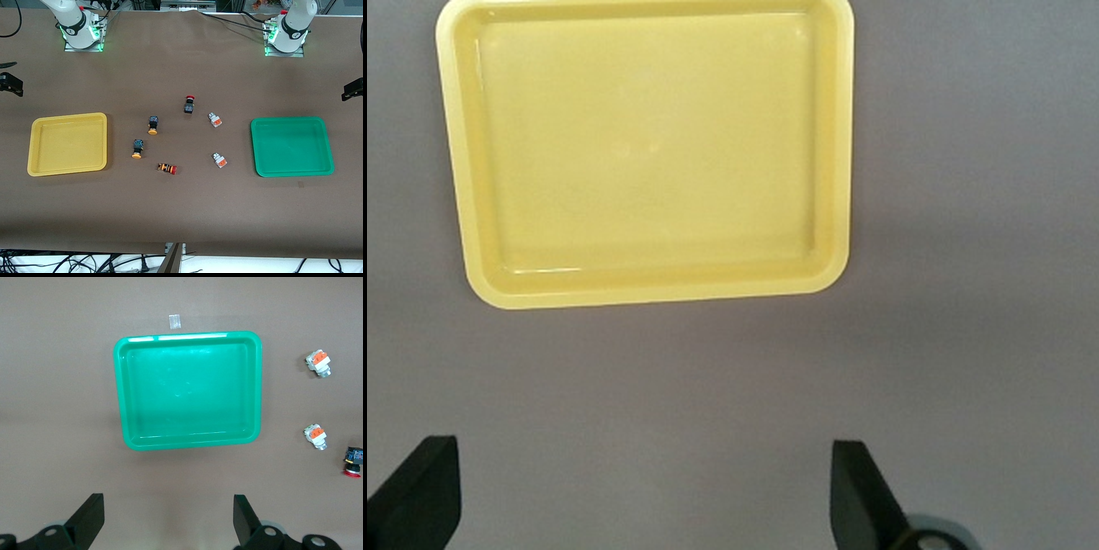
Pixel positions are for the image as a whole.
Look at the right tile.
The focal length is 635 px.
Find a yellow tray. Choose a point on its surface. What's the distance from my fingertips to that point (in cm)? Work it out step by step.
Where the fingertips would meet: pixel (653, 456), depth ≈ 16.4 cm
Yellow tray: pixel (462, 140), depth ≈ 51.3 cm
Ahead = object depth − fingertip depth = 51.3 − 16.4 = 34.9 cm
Right of the fingertips ≈ -17.8 cm
Down from the fingertips ≈ -12.9 cm
Total distance = √(ahead² + right² + down²) = √(34.9² + (-17.8)² + (-12.9)²) = 41.2 cm
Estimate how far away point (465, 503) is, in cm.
63.0
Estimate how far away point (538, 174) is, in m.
0.55
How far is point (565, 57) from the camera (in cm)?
53.0
